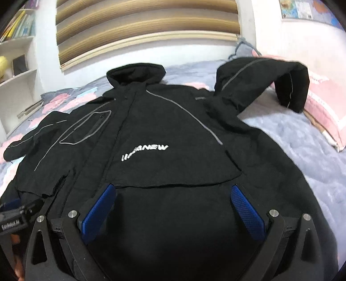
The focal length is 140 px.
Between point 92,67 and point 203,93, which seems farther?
point 92,67

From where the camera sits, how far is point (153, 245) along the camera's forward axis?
8.7 centimetres

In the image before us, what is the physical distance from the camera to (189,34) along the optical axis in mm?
703

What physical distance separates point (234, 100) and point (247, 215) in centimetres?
21.3

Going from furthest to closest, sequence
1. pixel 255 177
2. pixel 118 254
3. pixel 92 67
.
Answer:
1. pixel 92 67
2. pixel 255 177
3. pixel 118 254

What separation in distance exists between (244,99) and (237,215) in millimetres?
214

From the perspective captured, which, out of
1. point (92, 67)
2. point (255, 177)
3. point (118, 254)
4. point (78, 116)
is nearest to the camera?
point (118, 254)

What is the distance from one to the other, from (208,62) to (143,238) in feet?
2.989

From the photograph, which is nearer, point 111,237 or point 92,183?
point 111,237

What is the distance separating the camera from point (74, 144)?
0.206 meters

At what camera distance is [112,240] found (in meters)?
0.088

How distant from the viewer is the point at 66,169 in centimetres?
16.6

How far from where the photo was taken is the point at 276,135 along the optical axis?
0.777 feet

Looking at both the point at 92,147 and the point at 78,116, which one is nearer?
the point at 92,147

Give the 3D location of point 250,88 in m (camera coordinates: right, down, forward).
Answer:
(0.156, -0.106, 0.231)

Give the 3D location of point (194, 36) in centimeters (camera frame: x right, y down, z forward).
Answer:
(14.4, -70.5, 72.0)

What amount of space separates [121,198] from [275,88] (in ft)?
1.709

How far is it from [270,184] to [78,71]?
1.129m

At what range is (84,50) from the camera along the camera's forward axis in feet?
2.032

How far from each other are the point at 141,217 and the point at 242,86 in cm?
28.6

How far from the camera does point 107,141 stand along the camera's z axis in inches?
8.05

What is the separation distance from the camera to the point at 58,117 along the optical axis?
297mm

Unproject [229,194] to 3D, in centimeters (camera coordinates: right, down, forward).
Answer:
(5.6, 5.3, 12.0)
